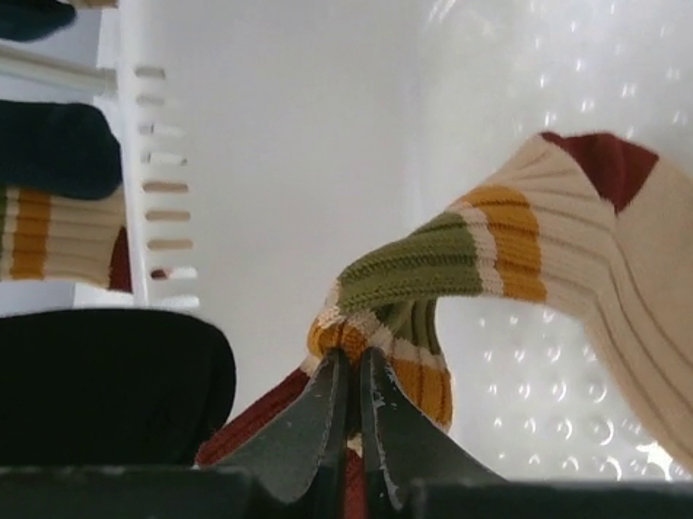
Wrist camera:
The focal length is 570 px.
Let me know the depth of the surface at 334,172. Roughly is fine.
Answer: 29 centimeters
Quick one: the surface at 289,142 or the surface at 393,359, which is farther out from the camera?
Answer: the surface at 289,142
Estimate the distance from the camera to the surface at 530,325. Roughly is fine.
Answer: 26 centimeters
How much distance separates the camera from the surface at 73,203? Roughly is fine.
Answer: 31 centimeters
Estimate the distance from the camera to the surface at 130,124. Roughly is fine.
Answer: 23 centimeters
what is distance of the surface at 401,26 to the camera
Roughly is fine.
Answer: 29 centimeters
